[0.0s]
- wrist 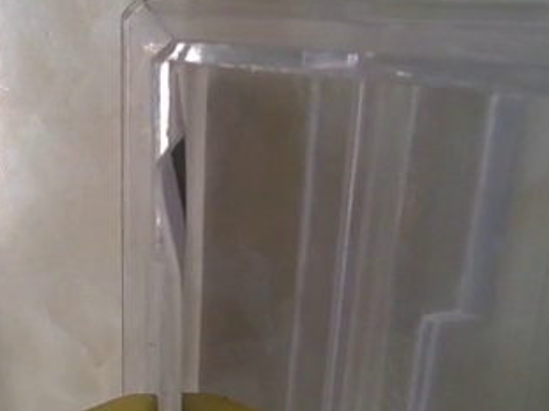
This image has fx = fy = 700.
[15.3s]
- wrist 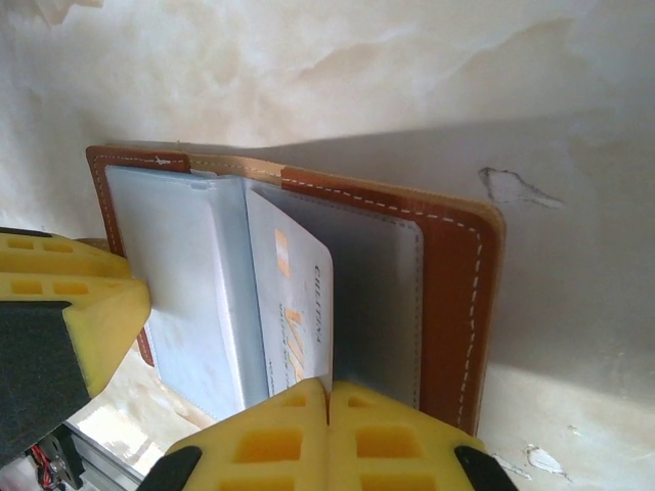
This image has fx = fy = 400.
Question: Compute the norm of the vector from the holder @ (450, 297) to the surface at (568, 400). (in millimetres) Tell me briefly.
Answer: Measured in 3D, the distance from the holder @ (450, 297) to the surface at (568, 400) is 40 mm.

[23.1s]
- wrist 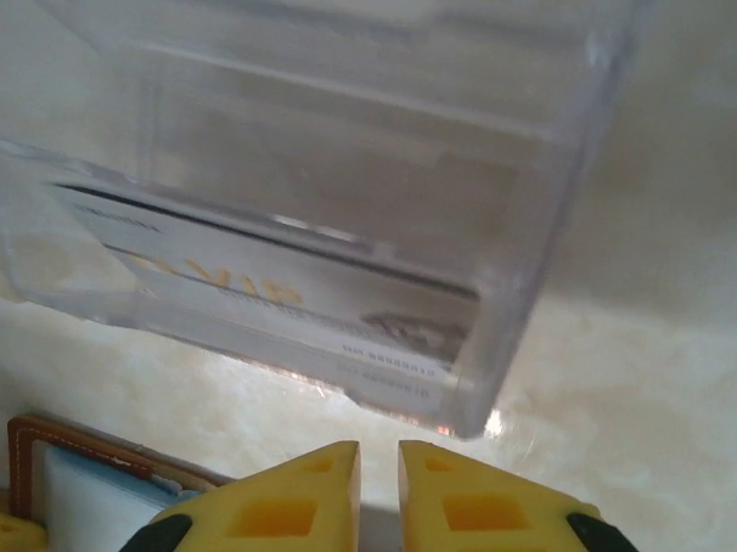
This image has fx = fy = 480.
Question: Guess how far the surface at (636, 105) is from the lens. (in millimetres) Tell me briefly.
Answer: From the lens, the surface at (636, 105) is about 107 mm away.

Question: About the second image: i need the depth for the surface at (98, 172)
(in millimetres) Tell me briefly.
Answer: Looking through the camera, the surface at (98, 172) is about 157 mm away.

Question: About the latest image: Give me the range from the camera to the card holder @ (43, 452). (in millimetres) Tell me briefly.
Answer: The camera is separated from the card holder @ (43, 452) by 173 mm.

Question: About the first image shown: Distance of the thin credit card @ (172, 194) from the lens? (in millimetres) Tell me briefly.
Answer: The thin credit card @ (172, 194) is at a depth of 125 mm.

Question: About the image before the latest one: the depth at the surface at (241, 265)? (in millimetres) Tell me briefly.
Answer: The distance between the lens and the surface at (241, 265) is 123 mm.

